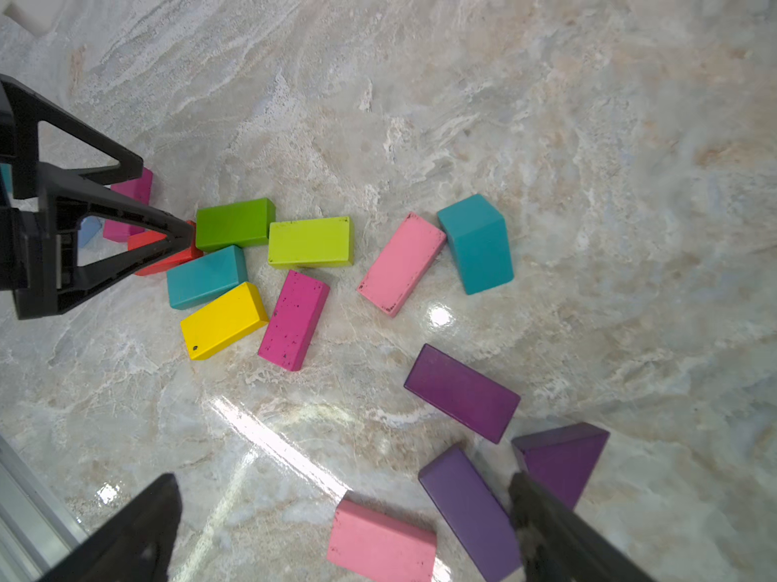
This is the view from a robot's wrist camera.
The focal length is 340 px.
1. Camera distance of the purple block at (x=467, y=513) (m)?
Approximately 0.185 meters.
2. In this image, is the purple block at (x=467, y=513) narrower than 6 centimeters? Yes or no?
Yes
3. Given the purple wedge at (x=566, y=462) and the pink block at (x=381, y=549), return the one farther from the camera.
Looks like the pink block.
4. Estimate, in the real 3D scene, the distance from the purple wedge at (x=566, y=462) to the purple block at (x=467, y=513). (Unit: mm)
Somewhere around 58 millimeters.
